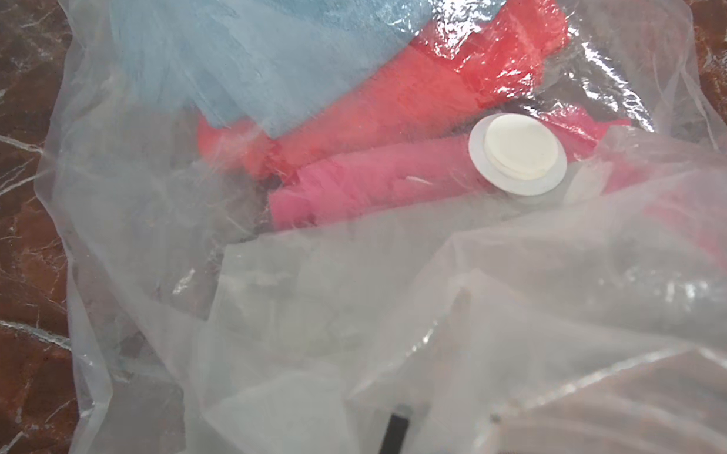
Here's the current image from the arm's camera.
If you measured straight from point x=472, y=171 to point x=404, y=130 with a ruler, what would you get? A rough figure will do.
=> 0.05 metres
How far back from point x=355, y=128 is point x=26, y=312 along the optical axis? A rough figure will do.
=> 0.04 metres
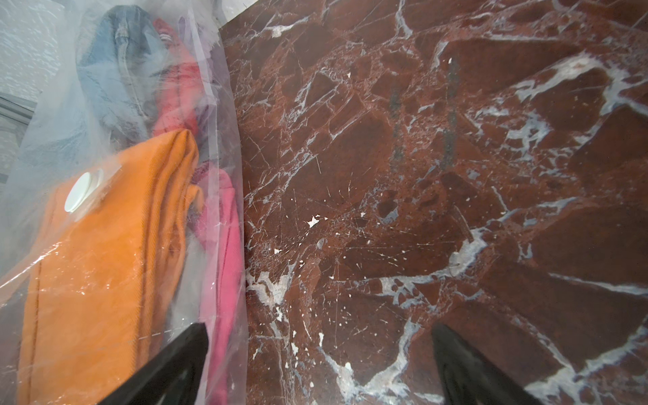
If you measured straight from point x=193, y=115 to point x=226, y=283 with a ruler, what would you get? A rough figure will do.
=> 0.22 metres
